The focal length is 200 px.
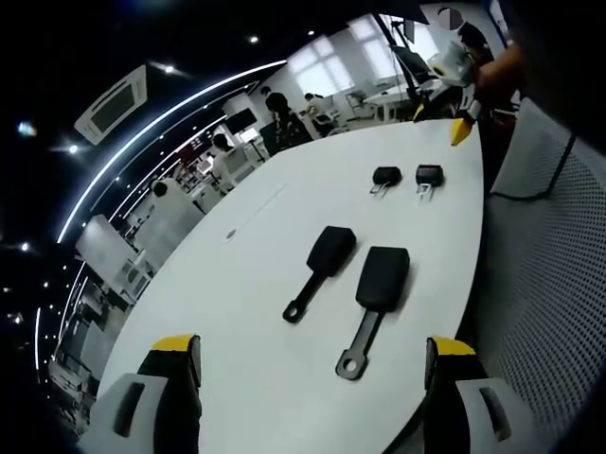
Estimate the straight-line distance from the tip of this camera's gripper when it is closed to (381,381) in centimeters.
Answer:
11.0

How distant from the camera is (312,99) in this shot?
3294 millimetres

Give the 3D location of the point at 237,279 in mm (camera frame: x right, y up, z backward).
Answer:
(-165, -81, -405)

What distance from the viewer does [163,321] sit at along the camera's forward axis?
456 mm

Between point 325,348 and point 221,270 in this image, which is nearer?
point 325,348

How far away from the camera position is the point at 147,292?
0.749 m

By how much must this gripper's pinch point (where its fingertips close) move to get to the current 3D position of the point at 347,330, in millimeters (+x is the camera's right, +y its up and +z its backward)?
(37, -46, -102)

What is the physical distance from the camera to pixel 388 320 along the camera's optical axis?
202mm

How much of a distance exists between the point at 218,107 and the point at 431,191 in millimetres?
7081

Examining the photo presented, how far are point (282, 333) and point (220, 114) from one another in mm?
7240

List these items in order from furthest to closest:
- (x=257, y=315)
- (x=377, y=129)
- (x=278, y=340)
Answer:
(x=377, y=129)
(x=257, y=315)
(x=278, y=340)

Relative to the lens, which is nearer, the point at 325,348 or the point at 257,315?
the point at 325,348

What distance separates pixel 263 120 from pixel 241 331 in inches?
236.76

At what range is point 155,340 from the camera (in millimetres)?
408

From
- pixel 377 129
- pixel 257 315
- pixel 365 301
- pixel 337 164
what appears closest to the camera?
pixel 365 301

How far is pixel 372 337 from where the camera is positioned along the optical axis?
0.643ft

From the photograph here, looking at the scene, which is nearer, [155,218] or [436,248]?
[436,248]

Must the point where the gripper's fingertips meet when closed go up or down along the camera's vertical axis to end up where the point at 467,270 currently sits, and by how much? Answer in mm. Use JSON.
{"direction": "up", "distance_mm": 24}

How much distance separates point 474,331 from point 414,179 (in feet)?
1.008

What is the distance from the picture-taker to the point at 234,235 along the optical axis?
23.11 inches

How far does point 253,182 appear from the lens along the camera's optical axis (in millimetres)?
960

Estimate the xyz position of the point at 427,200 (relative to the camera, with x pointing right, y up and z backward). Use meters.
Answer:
(0.192, 0.069, -0.295)

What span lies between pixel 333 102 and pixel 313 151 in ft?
12.350

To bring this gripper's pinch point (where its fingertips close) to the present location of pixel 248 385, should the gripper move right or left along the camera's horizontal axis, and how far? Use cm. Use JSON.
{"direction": "left", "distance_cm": 9.3}

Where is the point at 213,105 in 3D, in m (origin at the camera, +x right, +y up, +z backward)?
(-3.114, 4.243, -4.599)

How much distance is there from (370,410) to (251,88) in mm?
7193

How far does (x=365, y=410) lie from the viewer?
5.49 inches
